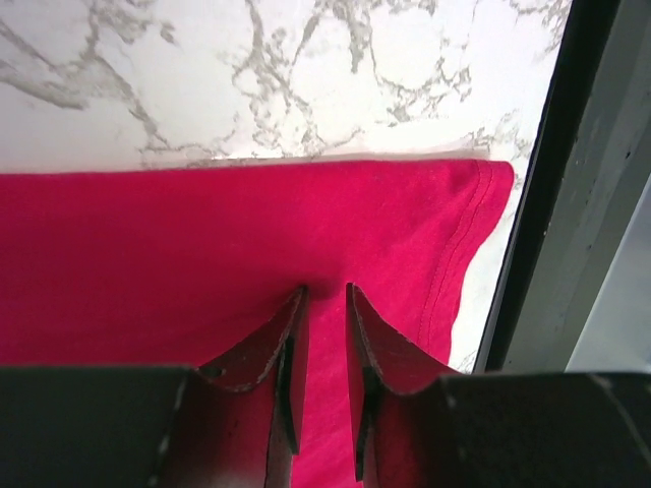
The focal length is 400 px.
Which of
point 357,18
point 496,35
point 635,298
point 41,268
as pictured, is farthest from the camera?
point 635,298

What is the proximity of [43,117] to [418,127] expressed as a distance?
11.6cm

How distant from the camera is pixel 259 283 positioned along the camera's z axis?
0.438 ft

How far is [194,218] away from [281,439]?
0.231ft

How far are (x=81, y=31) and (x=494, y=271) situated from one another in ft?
0.71

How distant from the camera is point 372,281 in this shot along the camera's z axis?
0.536ft

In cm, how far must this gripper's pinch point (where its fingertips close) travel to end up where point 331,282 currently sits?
0.5

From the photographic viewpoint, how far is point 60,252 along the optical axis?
0.319 ft

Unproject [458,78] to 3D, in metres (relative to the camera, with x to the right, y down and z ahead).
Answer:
(0.048, -0.063, 0.149)

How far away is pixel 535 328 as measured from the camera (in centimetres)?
29.9

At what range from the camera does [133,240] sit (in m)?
0.11

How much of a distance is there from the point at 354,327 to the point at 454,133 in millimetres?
96

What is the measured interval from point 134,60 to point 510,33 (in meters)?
0.14

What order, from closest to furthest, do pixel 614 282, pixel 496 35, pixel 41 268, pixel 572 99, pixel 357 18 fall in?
pixel 41 268 → pixel 357 18 → pixel 496 35 → pixel 572 99 → pixel 614 282

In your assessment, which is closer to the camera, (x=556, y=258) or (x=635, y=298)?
(x=556, y=258)

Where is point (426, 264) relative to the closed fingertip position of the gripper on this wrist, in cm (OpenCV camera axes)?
(4.5, -1.0, 3.0)

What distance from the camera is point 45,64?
8.3cm

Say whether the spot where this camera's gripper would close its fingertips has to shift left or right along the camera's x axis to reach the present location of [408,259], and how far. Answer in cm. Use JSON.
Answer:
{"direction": "right", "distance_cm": 3.4}

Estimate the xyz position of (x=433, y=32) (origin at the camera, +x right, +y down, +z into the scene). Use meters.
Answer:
(0.035, -0.072, 0.134)

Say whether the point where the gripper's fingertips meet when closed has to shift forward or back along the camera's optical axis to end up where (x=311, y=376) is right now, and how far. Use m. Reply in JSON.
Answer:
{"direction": "forward", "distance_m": 0.019}

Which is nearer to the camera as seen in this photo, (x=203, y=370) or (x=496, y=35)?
(x=203, y=370)

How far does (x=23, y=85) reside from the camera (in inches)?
3.26

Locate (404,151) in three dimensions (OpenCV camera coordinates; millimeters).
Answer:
(28, -35, 151)

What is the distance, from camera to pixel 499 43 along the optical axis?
153 mm

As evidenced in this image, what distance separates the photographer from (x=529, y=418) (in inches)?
1.23

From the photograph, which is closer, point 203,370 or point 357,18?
point 203,370

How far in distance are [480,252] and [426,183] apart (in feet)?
0.25
